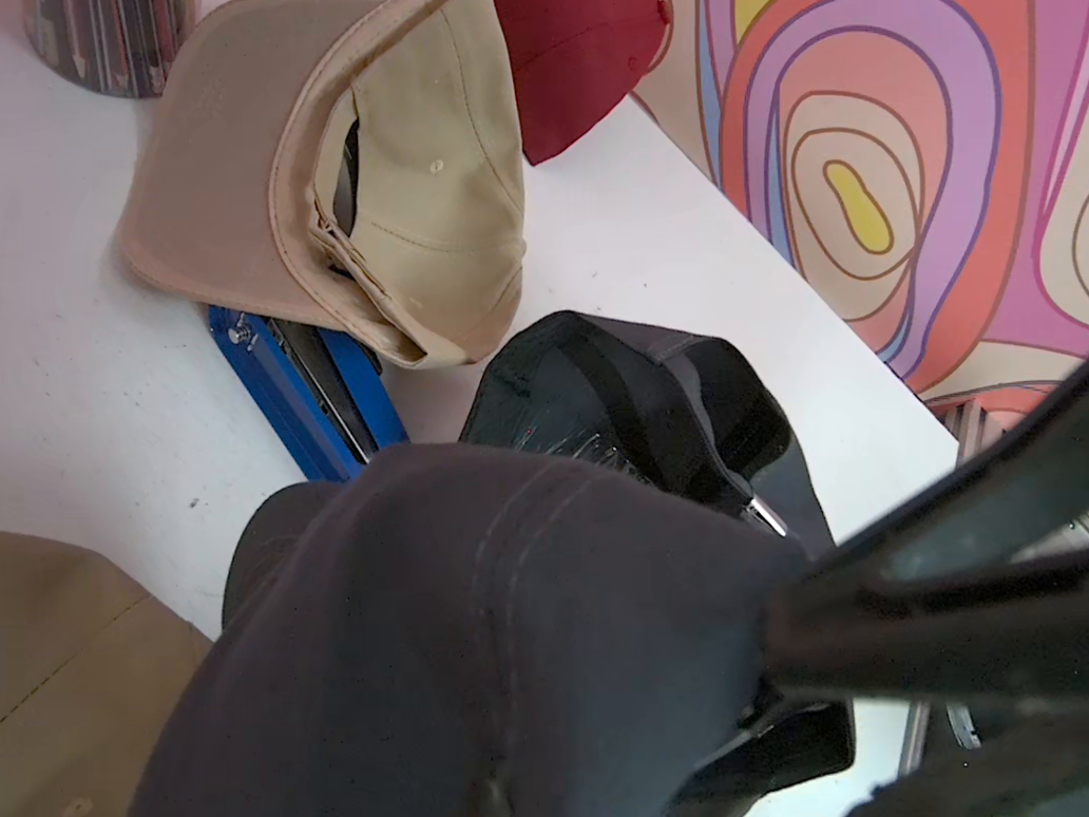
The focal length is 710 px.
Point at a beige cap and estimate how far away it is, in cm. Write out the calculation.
Position in the image: (310, 59)
Edges: (139, 167), (523, 162)
Span in pixels = sqrt((523 - 139)^2 + (167 - 162)^2) = 384 px
Physical span ≈ 21.4 cm
Depth = focal length * physical span / span in pixels = 710 * 21.4 / 384 = 39.6 cm
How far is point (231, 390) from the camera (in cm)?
35.1
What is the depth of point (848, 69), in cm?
58.9
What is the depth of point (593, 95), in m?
0.502
